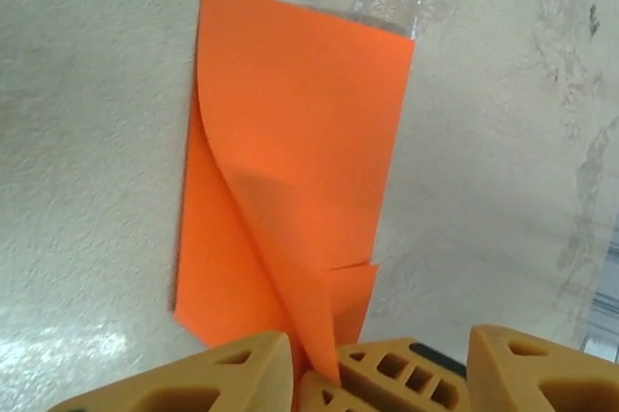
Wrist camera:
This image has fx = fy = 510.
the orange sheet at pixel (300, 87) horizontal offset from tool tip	left 2.6 centimeters
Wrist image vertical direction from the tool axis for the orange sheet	up
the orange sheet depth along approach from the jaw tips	9.7 centimeters
